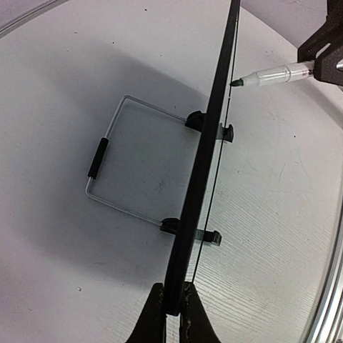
* **gripper lateral delta to the marker seen at <274, 74> (cm):** 5 to the right
* **fingers to the marker seen at <274, 74> forward along the gripper's axis (cm):** 6
* **wrist image vertical delta from the gripper axis to the marker seen at <274, 74> (cm):** 8 up
